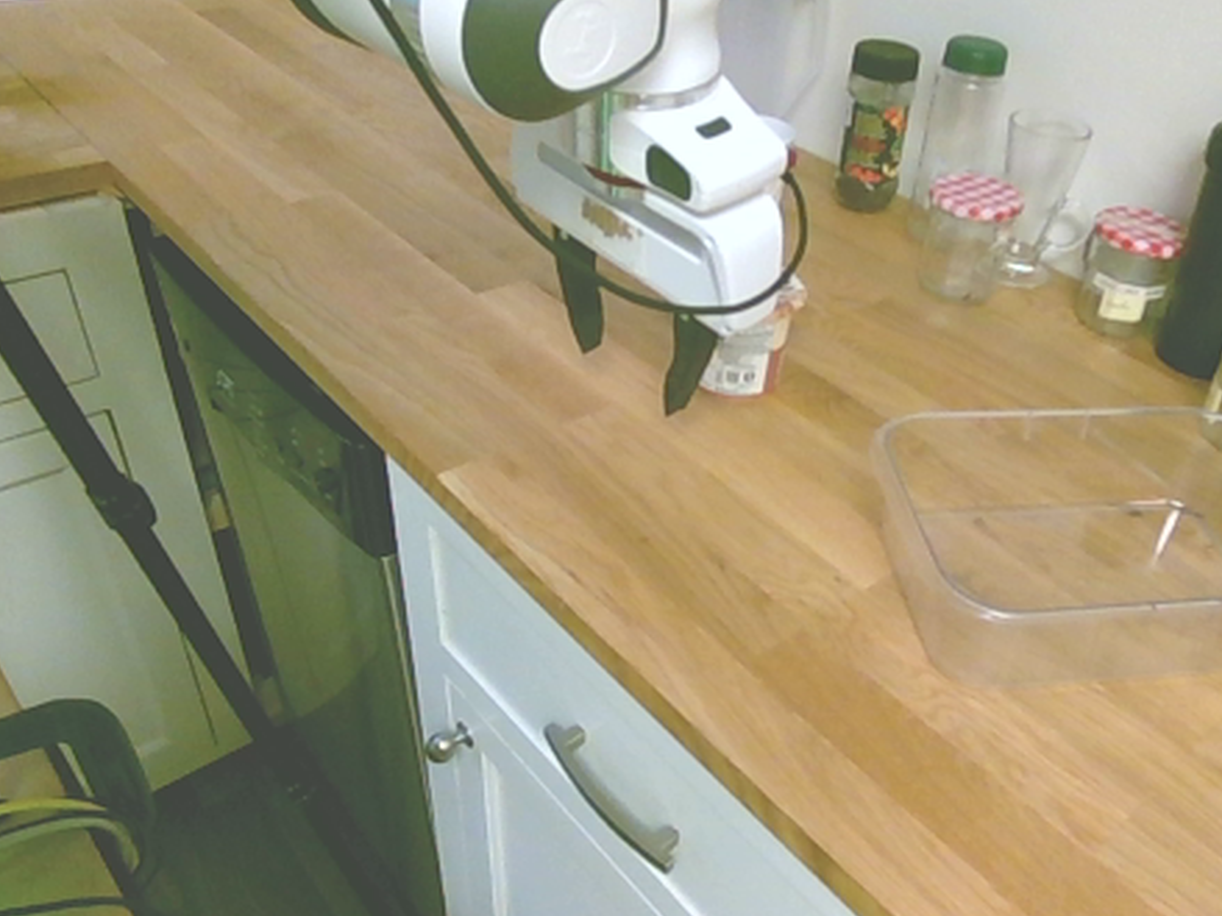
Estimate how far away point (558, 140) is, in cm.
62.7
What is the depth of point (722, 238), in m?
0.558
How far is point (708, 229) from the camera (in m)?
0.561
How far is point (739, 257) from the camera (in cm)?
56.6
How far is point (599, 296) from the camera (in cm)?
71.5
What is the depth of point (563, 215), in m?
0.659
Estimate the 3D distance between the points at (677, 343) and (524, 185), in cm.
14.0
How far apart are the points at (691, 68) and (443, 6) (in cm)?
13.9
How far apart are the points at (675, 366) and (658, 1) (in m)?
0.234
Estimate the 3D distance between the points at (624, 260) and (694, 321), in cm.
5.6
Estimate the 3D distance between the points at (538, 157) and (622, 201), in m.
0.071
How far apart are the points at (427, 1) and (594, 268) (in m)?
0.260
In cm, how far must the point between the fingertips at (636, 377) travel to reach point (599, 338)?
4.1
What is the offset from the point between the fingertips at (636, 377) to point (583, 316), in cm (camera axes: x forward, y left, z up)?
-1.1, 3.3, 3.9
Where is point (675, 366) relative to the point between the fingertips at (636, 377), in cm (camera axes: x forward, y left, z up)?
-5.8, -3.0, 0.2
